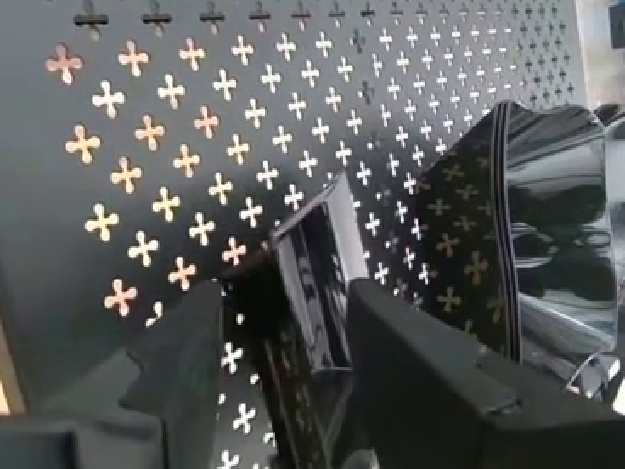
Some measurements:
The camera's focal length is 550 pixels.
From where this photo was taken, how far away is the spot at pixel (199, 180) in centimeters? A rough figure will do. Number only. 12
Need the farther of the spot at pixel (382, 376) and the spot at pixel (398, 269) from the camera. spot at pixel (398, 269)
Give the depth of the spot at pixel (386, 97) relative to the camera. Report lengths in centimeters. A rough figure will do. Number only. 17
